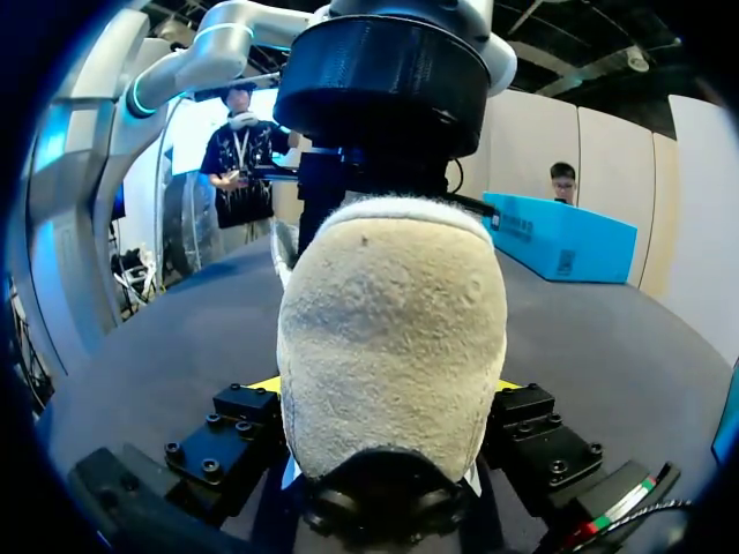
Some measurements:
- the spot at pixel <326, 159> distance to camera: 11 cm
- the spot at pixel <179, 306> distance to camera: 24 cm
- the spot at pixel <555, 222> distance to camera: 34 cm
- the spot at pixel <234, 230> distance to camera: 119 cm
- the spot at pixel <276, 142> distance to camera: 113 cm
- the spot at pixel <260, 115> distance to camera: 142 cm
